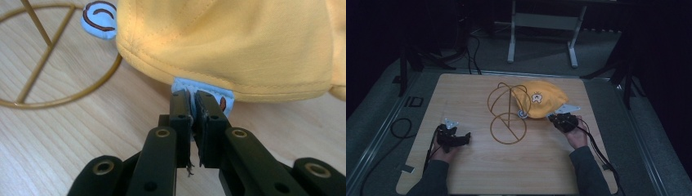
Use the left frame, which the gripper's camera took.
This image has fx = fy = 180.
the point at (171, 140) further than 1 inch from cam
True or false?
true
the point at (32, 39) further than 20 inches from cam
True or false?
false
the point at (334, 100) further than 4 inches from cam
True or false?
true
